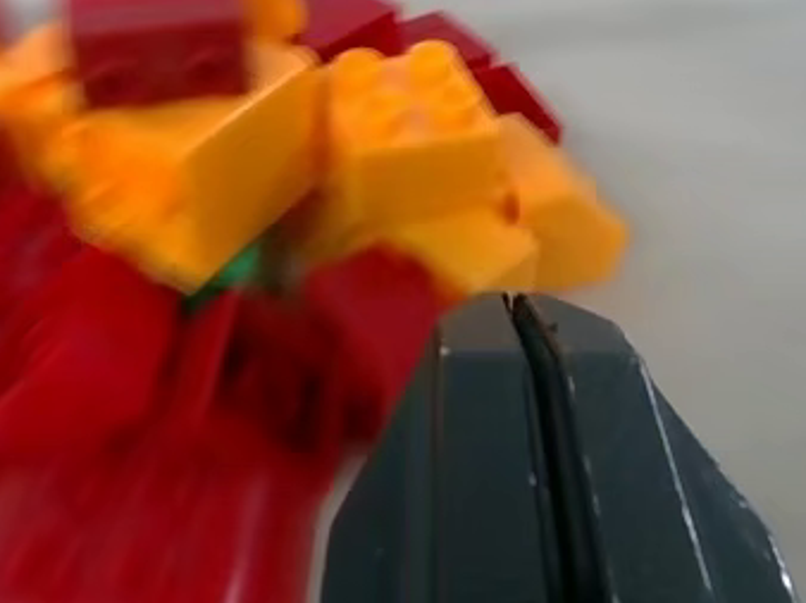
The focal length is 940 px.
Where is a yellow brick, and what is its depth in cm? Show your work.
Location: (552, 201)
Endpoints: (531, 125), (591, 283)
Apparent size = √((591 - 531)² + (283 - 125)²) = 169 px
Real size ≈ 3.9 cm
Distance from the camera = focal length × real size / apparent size = 940 × 3.9 / 169 = 21.7 cm
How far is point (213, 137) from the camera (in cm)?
16.3
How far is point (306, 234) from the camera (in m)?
0.194
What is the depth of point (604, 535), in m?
0.060
